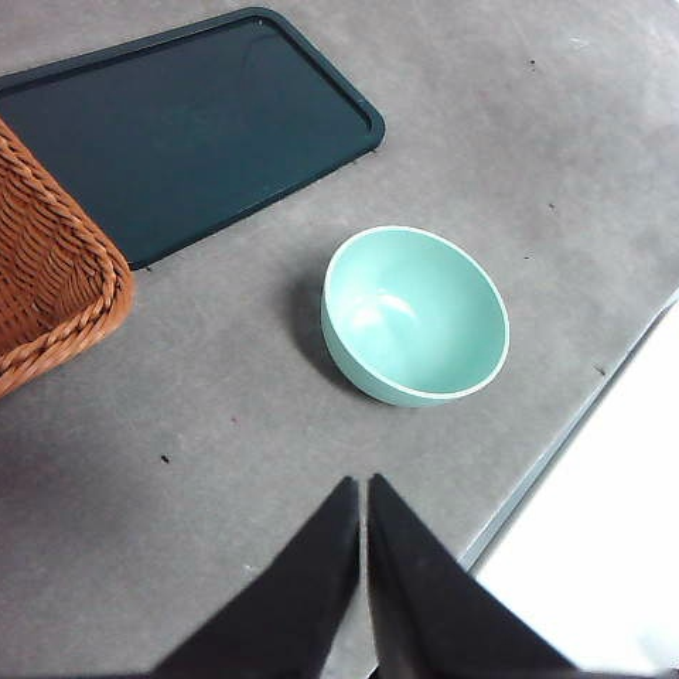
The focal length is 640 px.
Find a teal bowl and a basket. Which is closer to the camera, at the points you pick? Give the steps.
Teal bowl: pixel (413, 313), depth: about 44.9 cm
Basket: pixel (7, 283), depth: about 35.4 cm
Compare the depths: 35.4 < 44.9
Closer: basket
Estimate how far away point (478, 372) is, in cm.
39.5
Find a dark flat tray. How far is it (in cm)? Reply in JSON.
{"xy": [184, 129], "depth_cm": 45.8}
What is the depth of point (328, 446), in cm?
38.4
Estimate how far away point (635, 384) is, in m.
0.497
